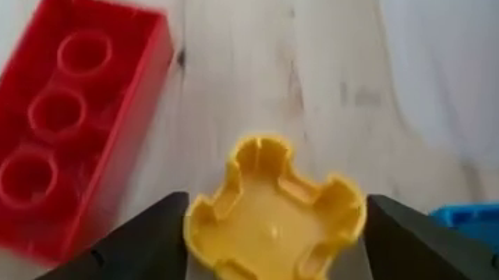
How much should the claw move across and up or down to aim at the red three-stud brick @ (50, 123), in metres? Digits only. Positive means right and up.
=> [-0.054, 0.021]
